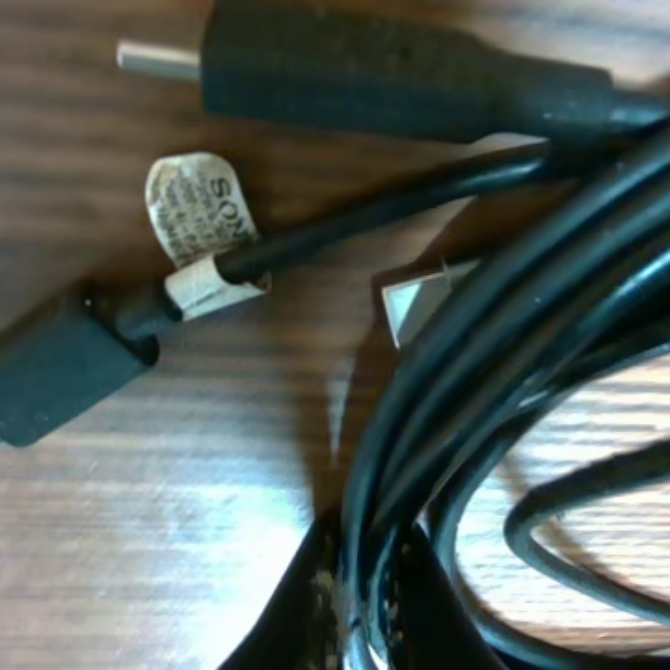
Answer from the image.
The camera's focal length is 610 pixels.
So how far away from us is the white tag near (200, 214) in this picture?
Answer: 6.3 cm
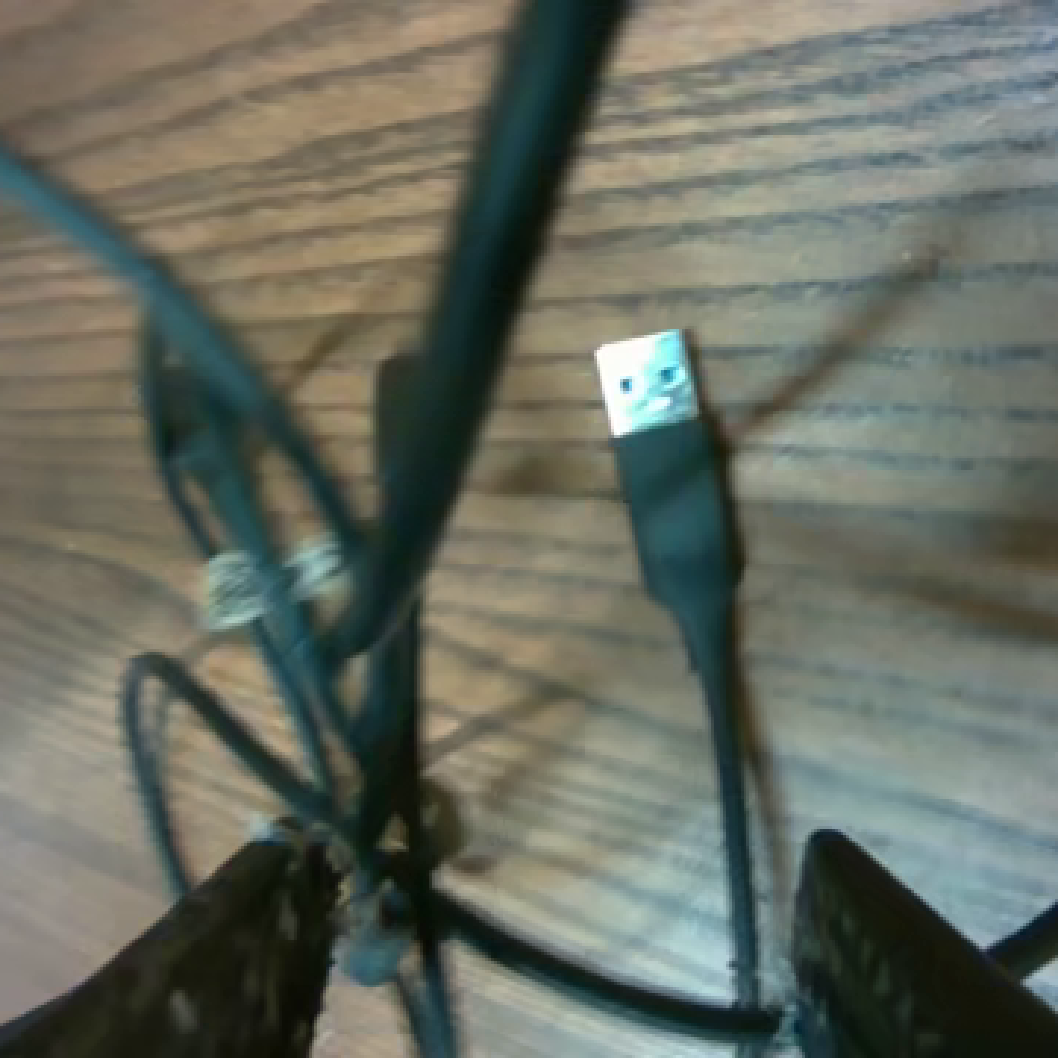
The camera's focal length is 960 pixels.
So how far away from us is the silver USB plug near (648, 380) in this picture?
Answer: 14.1 cm
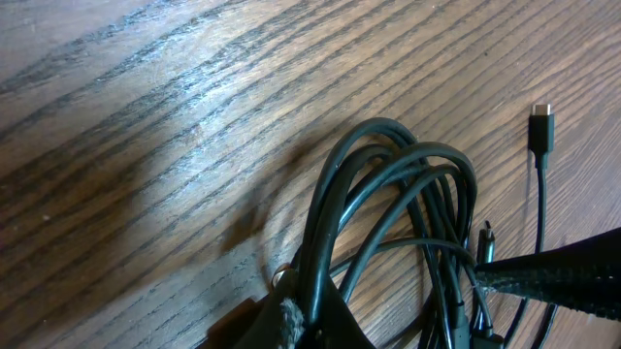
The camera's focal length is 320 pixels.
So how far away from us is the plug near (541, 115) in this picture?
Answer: 19.5 cm
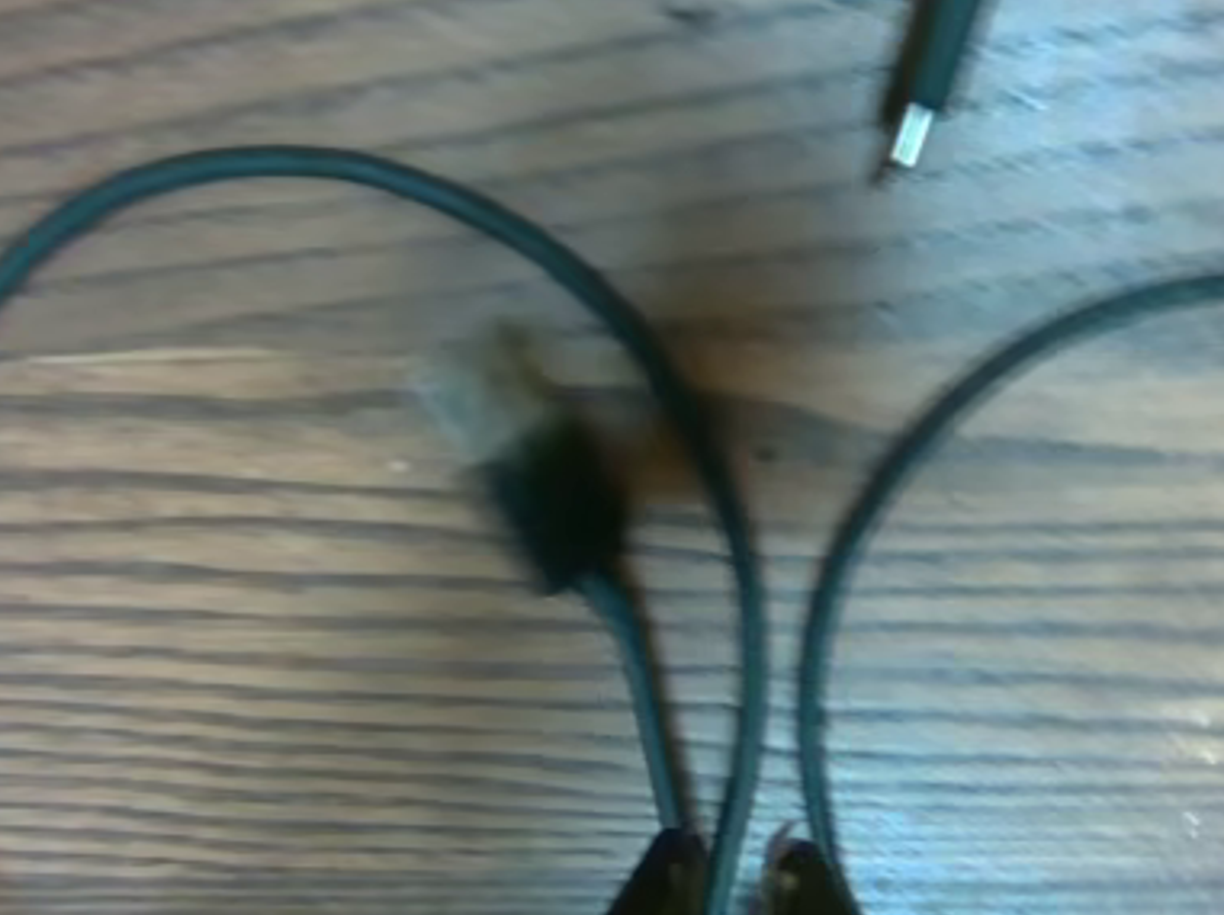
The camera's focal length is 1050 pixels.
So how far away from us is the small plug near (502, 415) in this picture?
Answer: 12.9 cm
